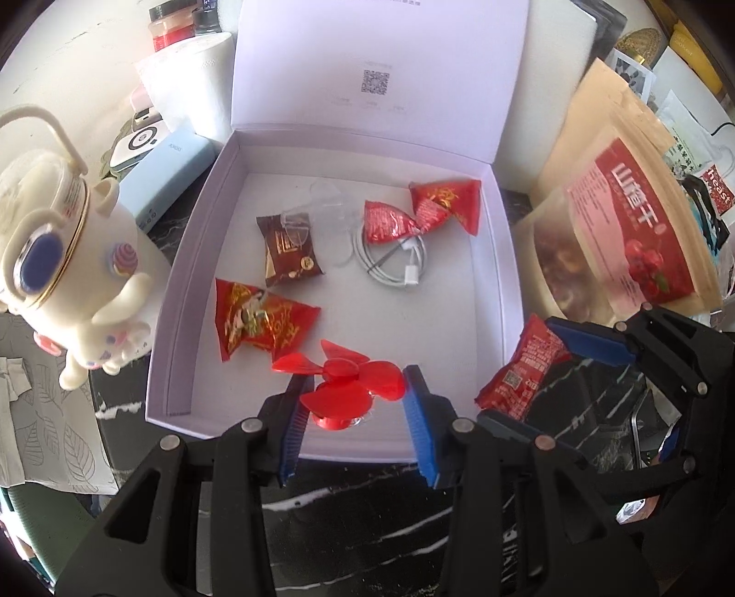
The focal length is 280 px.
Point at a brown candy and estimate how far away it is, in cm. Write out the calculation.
Pixel: (289, 247)
Endpoints: (266, 251), (312, 240)
Apparent span = sqrt((312 - 266)^2 + (251 - 240)^2) = 47 px
Physical span: about 3.5 cm
Distance = focal length * physical span / apparent span = 280 * 3.5 / 47 = 20.9 cm
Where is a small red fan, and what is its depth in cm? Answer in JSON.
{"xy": [353, 378], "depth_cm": 10.3}
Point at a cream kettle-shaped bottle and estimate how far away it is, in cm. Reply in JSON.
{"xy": [115, 272], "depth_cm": 9.9}
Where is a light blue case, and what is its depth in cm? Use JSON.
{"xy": [159, 179], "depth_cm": 19.4}
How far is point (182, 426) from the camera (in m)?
0.12
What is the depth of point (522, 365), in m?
0.12
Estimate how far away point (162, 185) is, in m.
0.19
